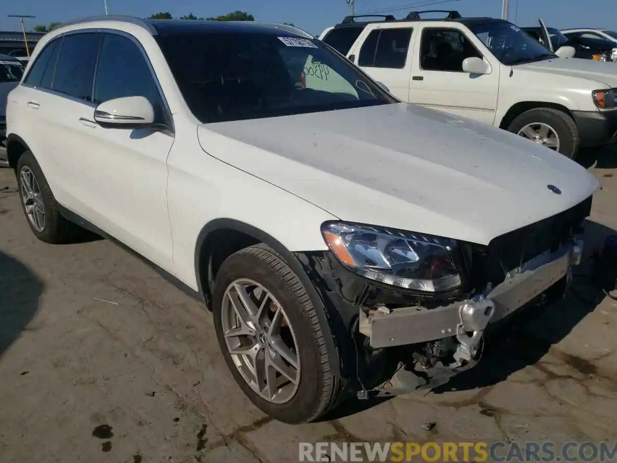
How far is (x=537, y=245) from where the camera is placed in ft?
8.09

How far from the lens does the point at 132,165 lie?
10.3ft

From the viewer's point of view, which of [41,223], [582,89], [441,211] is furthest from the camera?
[582,89]

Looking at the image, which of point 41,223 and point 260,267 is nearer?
point 260,267

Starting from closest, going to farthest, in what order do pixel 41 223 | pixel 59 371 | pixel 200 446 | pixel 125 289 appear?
1. pixel 200 446
2. pixel 59 371
3. pixel 125 289
4. pixel 41 223

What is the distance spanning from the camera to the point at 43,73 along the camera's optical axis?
4497 millimetres

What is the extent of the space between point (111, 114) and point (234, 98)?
0.66 metres

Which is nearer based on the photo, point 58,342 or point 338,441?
point 338,441

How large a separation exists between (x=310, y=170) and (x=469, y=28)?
5714mm

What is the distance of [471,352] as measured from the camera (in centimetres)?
215

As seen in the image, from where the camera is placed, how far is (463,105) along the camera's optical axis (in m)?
7.23

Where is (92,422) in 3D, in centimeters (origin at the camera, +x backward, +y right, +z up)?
(-266, -104, -92)

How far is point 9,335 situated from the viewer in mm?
3431

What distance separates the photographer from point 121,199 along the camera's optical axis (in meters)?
3.34

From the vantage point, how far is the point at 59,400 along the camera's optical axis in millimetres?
2819

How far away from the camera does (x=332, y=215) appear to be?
2.12m

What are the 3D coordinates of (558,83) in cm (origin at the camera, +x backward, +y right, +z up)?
(-641, 290, 172)

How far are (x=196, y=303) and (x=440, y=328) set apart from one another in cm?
212

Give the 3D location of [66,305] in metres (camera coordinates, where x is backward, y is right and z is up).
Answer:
(-3.80, -1.66, -0.51)

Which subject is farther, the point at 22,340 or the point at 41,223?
the point at 41,223

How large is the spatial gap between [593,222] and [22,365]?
186 inches

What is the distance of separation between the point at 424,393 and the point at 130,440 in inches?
56.6

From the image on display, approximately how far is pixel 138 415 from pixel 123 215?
1.24 metres
